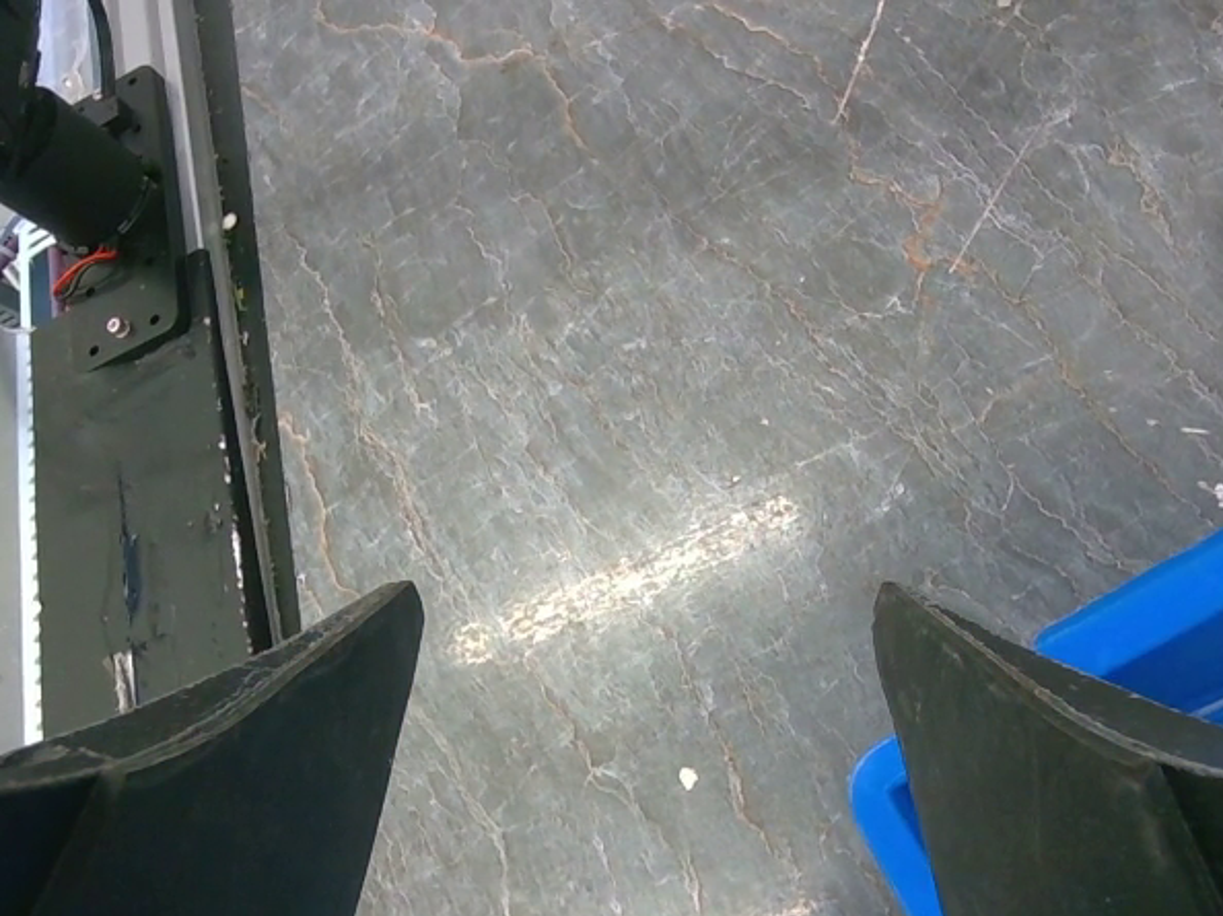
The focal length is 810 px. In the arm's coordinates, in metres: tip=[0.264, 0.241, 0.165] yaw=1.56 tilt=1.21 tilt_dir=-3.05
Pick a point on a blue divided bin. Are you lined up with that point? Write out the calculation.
Blue divided bin: at (1209, 632)
Where the gripper would land, going straight down: (758, 686)
Offset right in the picture ≈ 0.119 m
Offset up in the picture ≈ 0.000 m
Picture right, in the arm's axes = (cos(yaw), sin(yaw)) = (cos(1.56), sin(1.56)) = (0.011, 1.000)
Picture up, in the arm's axes = (-sin(yaw), cos(yaw)) = (-1.000, 0.011)
Move = offset right × picture right + offset up × picture up = 0.119 × (0.011, 1.000) + 0.000 × (-1.000, 0.011) = (0.001, 0.119) m
Target = tip + move = (0.264, 0.241) + (0.001, 0.119) = (0.265, 0.360) m
Length of the move = √(0.001² + 0.119²) = 0.119 m
Lined up (within 0.02 m)? 0.119 ≥ 0.02, so no
